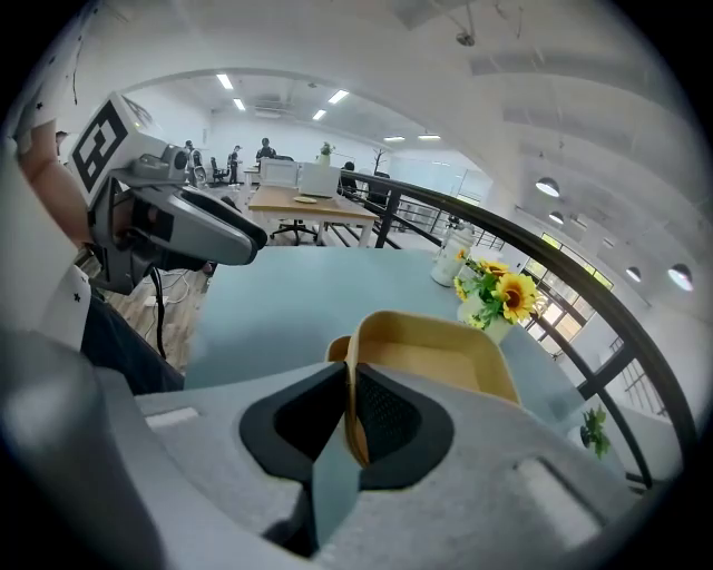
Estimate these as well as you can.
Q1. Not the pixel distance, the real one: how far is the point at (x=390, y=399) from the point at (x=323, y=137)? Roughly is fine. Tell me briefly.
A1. Around 18 feet.

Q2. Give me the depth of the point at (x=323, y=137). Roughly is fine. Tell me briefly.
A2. The depth is 12 feet.

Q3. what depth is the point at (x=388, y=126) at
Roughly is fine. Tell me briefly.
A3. It's roughly 13 feet from the lens.

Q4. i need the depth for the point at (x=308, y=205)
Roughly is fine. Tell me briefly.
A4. Maybe 3 feet.

